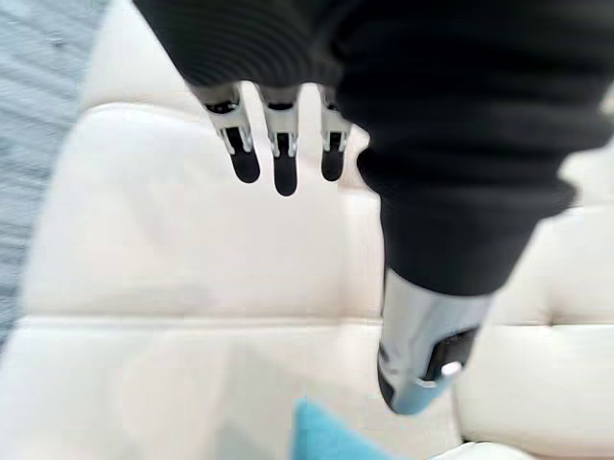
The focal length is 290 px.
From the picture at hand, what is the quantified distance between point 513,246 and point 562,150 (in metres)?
0.018

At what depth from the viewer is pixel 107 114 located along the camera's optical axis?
28.8 centimetres

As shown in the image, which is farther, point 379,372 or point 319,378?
point 319,378

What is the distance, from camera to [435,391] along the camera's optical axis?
0.078 m

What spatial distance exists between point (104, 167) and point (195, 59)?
256 millimetres

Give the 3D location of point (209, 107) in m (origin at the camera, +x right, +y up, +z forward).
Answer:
(-0.044, 0.054, 0.120)

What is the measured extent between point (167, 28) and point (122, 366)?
0.724 ft

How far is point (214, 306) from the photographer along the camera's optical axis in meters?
0.245

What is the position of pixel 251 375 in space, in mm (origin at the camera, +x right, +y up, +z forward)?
(-54, -119, 249)

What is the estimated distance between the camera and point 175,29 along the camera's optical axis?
0.061 metres

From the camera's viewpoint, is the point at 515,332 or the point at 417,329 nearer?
the point at 417,329

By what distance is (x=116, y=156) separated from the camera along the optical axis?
0.267m

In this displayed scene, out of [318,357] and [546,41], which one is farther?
[318,357]

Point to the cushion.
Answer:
(326,433)

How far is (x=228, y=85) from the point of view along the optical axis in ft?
0.332

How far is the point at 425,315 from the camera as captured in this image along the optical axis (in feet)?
0.213

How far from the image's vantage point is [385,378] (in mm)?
84
